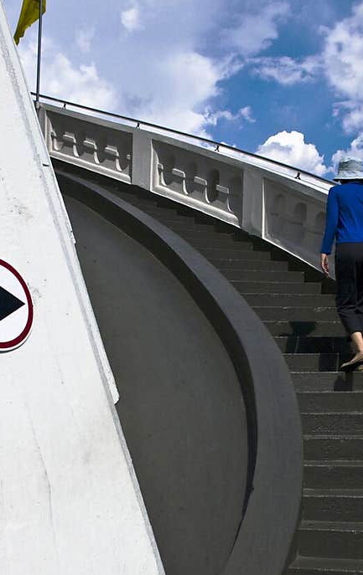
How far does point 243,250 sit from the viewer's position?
29.8 feet

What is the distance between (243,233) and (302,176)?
0.99 m

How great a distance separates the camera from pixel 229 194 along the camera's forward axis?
989 cm

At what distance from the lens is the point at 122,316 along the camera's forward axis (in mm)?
5913

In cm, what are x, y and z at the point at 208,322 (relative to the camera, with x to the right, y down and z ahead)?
(20, 27, 665)

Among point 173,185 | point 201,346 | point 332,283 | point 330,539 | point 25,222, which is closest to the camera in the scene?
point 25,222

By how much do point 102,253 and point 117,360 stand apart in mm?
1629

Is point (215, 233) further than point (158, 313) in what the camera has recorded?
Yes

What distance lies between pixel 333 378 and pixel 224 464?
1449mm

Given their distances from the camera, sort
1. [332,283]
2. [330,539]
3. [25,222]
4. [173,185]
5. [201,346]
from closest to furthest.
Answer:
[25,222], [330,539], [201,346], [332,283], [173,185]

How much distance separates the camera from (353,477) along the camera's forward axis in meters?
5.45

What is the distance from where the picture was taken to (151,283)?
6.82 meters

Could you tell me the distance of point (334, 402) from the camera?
6170mm

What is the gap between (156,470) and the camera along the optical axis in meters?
4.91

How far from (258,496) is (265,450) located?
0.42m

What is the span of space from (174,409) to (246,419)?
61 centimetres

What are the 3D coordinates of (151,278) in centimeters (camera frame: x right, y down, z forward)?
(-24, -7, 694)

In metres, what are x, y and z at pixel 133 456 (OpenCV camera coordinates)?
(-0.27, 0.94, 4.85)

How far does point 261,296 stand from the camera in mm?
7745

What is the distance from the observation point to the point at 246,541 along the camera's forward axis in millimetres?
4724

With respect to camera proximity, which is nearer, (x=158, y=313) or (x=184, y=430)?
(x=184, y=430)

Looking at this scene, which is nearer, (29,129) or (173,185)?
(29,129)

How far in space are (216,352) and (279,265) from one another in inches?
103
